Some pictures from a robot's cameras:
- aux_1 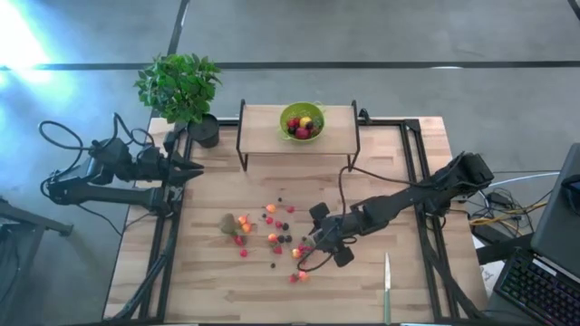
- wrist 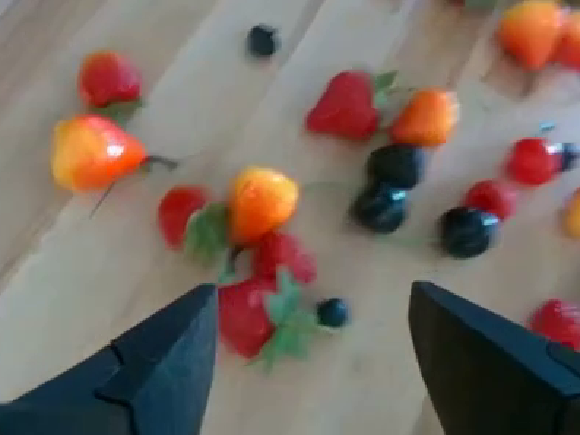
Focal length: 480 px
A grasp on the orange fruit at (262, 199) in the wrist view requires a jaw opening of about 2.6 cm.
